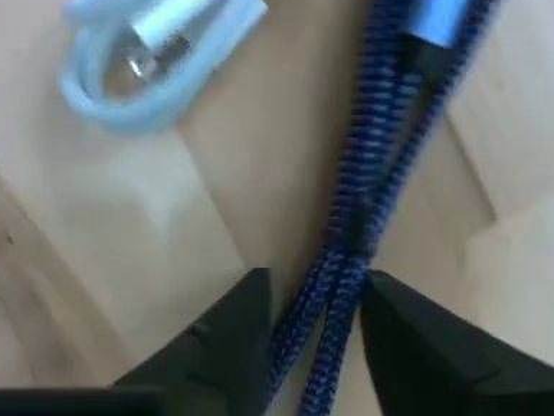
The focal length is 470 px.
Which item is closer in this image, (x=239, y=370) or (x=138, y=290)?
(x=239, y=370)

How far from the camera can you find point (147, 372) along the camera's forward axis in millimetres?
61

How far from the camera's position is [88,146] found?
97 millimetres

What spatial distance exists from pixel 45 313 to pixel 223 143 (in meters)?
0.054

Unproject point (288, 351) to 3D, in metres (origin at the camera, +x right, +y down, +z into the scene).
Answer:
(0.002, 0.031, 0.100)

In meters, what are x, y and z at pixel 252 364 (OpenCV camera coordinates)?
(-0.004, 0.026, 0.077)

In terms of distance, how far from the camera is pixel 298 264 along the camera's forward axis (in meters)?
0.103

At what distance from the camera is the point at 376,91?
0.302 ft

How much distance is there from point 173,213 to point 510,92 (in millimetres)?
77

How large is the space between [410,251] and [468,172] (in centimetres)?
2.1

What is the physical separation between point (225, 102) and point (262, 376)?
55 millimetres

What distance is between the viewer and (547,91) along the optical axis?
3.95 inches

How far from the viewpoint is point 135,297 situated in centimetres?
10.2

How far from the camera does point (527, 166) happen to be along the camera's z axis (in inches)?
4.03

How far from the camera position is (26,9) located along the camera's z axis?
0.093 meters

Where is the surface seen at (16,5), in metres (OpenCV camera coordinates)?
(-0.052, -0.040, 0.092)

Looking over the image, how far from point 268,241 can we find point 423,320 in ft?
0.124

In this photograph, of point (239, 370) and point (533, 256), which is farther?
point (533, 256)

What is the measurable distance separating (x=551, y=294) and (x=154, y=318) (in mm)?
91

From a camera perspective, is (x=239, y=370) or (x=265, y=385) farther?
(x=265, y=385)

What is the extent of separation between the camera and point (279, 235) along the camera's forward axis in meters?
0.102
